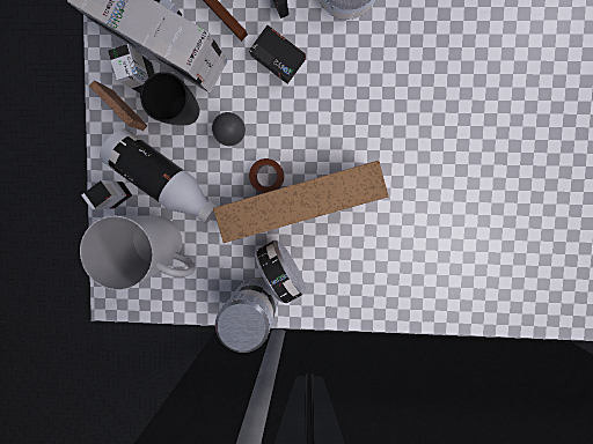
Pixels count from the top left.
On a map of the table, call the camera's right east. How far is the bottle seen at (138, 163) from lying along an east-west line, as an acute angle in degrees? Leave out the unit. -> 36
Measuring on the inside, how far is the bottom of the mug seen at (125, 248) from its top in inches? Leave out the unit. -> 4.5
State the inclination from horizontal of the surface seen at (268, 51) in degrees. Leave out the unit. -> 0
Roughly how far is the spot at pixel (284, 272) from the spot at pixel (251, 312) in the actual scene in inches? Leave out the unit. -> 2.6
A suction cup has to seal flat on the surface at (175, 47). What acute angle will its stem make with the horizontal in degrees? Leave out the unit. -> 90
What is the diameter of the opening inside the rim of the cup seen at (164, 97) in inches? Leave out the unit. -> 2.3
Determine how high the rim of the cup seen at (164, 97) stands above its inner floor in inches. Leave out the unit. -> 2.8
